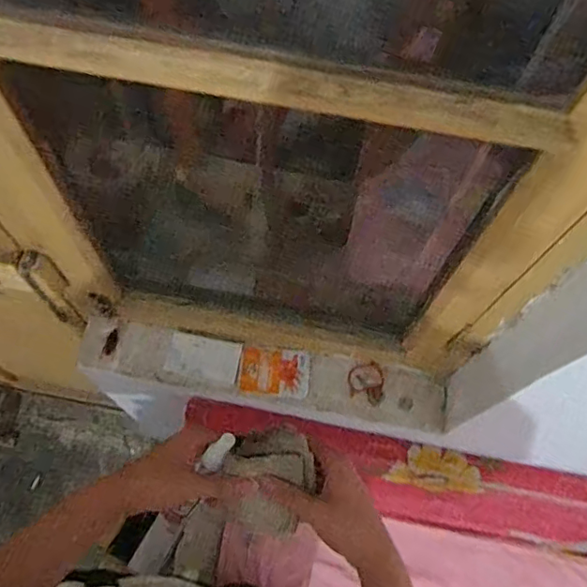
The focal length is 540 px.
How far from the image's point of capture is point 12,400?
1464mm

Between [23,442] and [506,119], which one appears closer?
[506,119]

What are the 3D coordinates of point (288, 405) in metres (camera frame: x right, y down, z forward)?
(-0.007, 0.153, 0.742)

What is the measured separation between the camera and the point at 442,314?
22.71 inches

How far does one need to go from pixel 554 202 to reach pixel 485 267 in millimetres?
110

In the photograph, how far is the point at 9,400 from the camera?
1.462 m

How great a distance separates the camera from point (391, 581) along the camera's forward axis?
19.37 inches

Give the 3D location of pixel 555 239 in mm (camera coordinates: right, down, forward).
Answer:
(203, -42, 421)

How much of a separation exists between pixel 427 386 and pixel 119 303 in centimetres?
43.1

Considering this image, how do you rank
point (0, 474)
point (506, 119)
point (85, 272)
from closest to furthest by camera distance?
point (506, 119) → point (85, 272) → point (0, 474)

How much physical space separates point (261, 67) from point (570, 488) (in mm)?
793

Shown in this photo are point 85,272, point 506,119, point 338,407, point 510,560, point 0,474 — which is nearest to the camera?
point 506,119

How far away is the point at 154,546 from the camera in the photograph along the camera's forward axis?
1.116 meters

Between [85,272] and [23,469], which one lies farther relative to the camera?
[23,469]

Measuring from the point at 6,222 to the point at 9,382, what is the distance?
3.299 feet

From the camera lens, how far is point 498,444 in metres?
0.769

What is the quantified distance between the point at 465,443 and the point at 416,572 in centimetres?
49.4

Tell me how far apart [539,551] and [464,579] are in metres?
0.153

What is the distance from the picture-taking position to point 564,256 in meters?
0.441

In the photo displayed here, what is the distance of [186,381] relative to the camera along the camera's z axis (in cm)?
75.0

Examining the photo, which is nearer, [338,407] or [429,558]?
[338,407]

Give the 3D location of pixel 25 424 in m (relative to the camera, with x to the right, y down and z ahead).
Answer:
(-0.722, 0.353, 1.465)

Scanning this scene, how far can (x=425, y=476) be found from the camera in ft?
2.685
